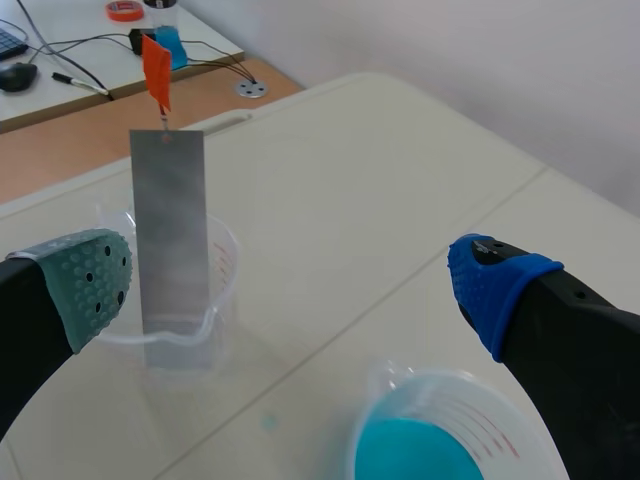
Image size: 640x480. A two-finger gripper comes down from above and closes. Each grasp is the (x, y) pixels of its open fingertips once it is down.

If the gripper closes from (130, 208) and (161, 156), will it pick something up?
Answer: No

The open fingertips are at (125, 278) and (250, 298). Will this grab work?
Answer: Yes

